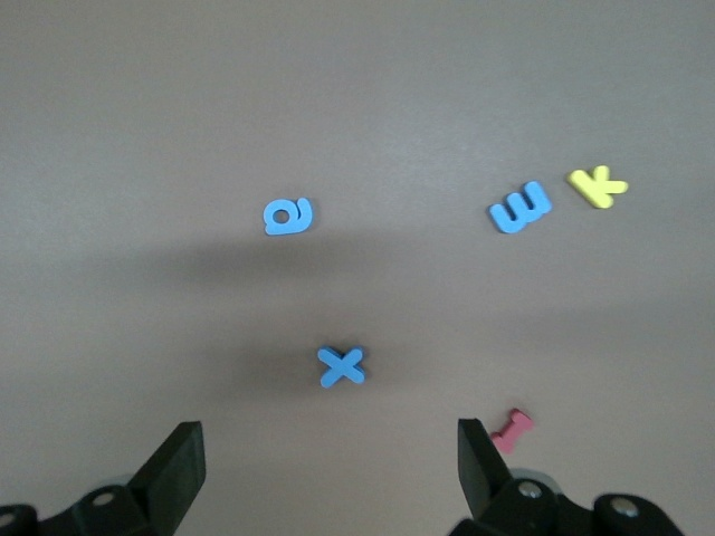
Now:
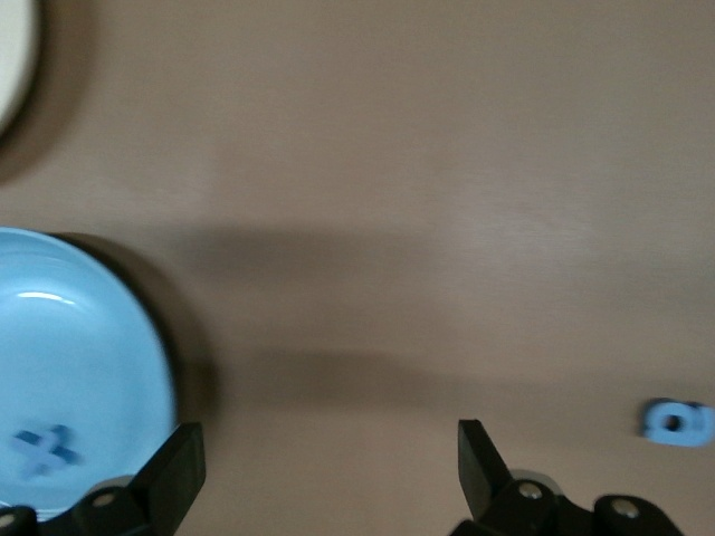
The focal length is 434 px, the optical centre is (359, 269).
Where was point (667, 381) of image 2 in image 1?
[259, 186]
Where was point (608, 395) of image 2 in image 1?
[217, 207]
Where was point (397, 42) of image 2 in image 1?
out of view
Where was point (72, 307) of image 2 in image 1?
out of view
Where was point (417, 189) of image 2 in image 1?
[24, 61]
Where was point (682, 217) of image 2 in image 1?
[239, 47]
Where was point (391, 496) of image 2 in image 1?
[74, 324]
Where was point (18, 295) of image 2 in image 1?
out of view
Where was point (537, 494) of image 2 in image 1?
on the gripper
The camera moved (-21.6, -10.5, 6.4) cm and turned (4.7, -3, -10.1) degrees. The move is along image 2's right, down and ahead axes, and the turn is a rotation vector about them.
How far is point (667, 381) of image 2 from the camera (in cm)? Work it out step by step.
In image 1: (259, 186)
Lens distortion: small
Without the rotation = (259, 186) rotated by (-4.7, 3, 10.1) degrees = (296, 209)
Disparity in x = 296 - 667 = -371 px
Pixels from centre = 296 - 359 = -63 px
Depth = (focal length * move right - pixels from centre * move ahead) / disparity = (434 * (-21.6) - (-63) * 6.4) / (-371) = (-9374.4 - (-403.2)) / (-371) = -8971.2 / (-371) = 24.2 cm
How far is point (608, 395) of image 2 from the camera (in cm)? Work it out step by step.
In image 1: (217, 207)
Lens distortion: small
Without the rotation = (217, 207) rotated by (-4.7, 3, 10.1) degrees = (253, 222)
Disparity in x = 253 - 608 = -355 px
Pixels from centre = 253 - 359 = -106 px
Depth = (focal length * move right - pixels from centre * move ahead) / disparity = (434 * (-21.6) - (-106) * 6.4) / (-355) = (-9374.4 - (-678.4)) / (-355) = -8696 / (-355) = 24.5 cm
